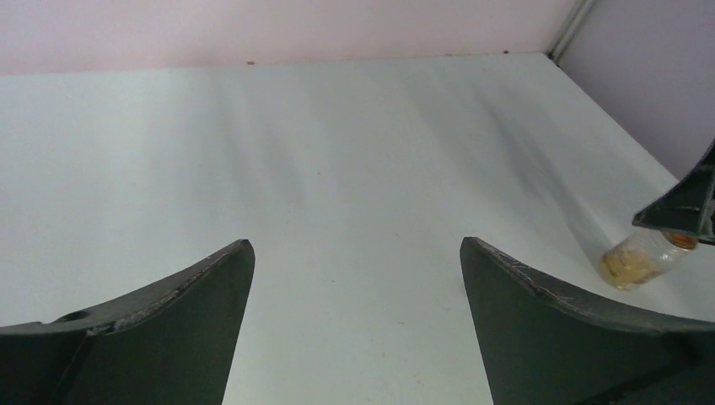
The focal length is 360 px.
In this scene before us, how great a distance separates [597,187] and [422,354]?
398mm

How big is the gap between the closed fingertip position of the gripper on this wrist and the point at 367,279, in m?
0.249

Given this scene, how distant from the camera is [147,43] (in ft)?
1.718

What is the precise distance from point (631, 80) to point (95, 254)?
2.976ft

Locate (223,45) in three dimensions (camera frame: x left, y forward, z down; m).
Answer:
(0.213, 0.564, -0.246)

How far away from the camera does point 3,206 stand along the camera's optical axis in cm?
36.8

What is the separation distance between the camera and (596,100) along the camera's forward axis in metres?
0.765

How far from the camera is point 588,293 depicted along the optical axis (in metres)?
0.090

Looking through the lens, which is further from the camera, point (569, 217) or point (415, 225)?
point (569, 217)

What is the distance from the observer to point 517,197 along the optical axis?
507mm

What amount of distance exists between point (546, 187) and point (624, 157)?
0.660ft

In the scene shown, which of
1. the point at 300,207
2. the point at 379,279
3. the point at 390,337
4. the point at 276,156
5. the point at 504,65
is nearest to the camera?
the point at 390,337

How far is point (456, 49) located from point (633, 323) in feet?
2.486

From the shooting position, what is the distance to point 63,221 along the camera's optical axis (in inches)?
14.54

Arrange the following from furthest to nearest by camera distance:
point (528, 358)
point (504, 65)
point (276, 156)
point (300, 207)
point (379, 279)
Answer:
point (504, 65)
point (276, 156)
point (300, 207)
point (379, 279)
point (528, 358)

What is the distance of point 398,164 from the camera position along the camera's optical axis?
19.88 inches

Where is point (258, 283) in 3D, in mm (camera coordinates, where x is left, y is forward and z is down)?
(103, 367, 82)

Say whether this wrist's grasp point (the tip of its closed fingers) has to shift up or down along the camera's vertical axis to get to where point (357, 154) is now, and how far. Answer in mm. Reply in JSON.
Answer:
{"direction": "up", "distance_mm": 85}

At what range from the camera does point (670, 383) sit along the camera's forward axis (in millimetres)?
53

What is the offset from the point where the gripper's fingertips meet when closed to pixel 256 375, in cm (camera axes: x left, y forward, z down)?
(8.9, 16.7, 13.2)

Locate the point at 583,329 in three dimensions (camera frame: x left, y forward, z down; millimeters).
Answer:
(-42, 68, 24)

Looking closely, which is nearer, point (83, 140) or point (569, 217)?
point (83, 140)

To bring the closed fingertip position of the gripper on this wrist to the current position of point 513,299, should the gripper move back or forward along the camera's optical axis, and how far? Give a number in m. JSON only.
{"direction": "back", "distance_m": 0.051}

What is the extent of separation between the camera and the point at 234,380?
311 millimetres

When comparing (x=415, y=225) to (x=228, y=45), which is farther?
(x=228, y=45)

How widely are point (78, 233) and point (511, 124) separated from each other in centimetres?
61.7

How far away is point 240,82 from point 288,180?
0.678 feet
